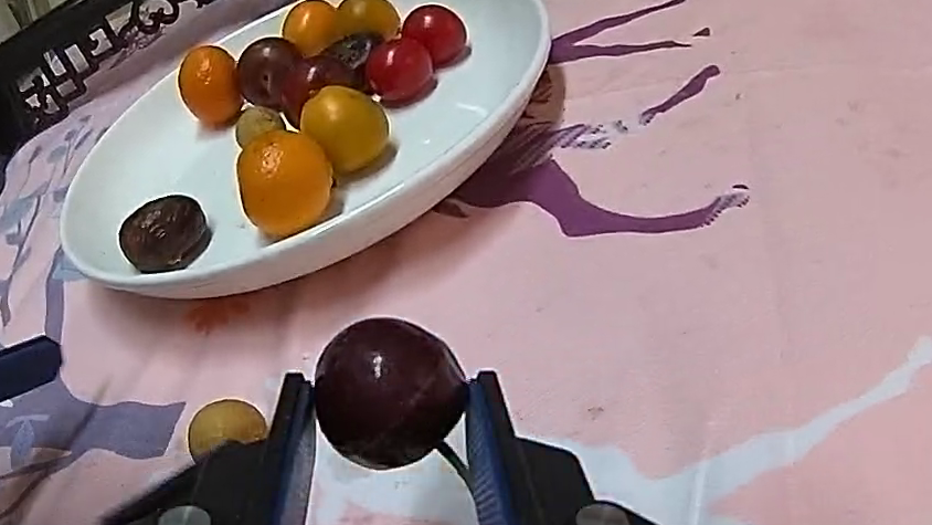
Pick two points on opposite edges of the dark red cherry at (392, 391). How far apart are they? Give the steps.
Physical span ≈ 2.9 cm
Edges: (392, 317), (392, 469)
Span in the image = 469 − 317 = 152 px
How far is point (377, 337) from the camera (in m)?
0.12
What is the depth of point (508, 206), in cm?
25.5
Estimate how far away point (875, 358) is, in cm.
14.9
